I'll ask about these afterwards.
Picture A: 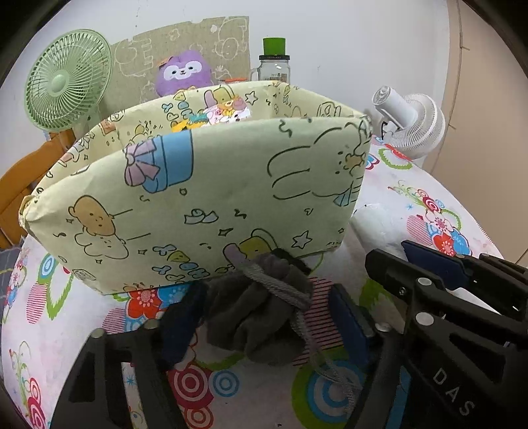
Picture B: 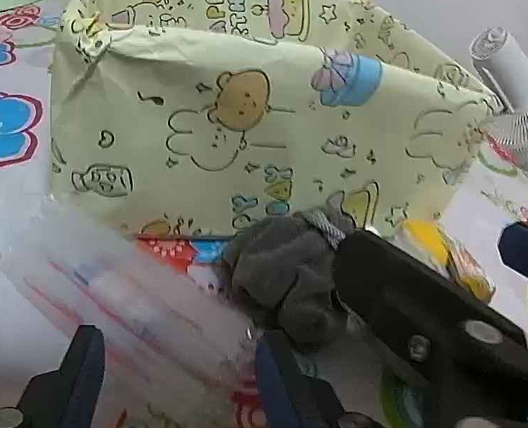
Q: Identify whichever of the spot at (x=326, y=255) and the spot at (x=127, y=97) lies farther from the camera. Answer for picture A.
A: The spot at (x=127, y=97)
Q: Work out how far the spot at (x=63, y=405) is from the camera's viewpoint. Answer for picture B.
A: Around 7.4 cm
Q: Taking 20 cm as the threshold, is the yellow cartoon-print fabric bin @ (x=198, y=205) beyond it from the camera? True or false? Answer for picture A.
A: False
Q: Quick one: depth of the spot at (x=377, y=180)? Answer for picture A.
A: Around 20.8 cm
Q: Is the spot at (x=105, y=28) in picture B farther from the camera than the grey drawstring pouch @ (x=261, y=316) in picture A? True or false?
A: True
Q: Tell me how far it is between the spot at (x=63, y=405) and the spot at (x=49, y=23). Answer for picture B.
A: Around 40.4 cm
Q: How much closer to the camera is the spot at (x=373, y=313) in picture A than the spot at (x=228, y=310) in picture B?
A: 6.3 cm
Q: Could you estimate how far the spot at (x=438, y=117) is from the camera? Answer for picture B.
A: Around 17.5 cm
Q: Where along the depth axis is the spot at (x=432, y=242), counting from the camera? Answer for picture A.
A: Around 14.6 cm
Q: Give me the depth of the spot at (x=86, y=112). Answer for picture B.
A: Around 13.0 cm
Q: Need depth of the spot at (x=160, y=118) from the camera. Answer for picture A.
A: Around 15.9 cm
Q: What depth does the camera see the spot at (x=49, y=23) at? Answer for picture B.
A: Around 36.2 cm
